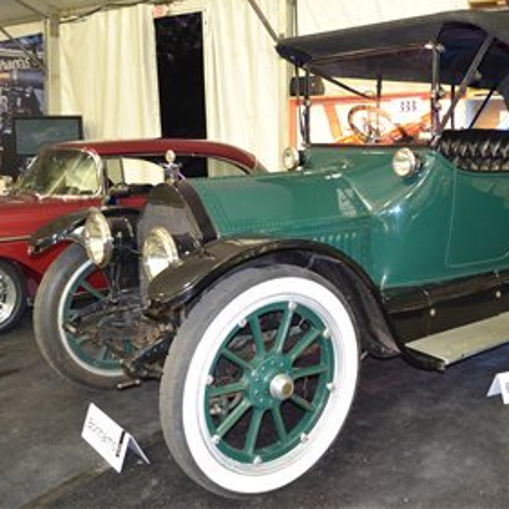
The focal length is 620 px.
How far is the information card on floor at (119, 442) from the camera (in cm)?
229.5
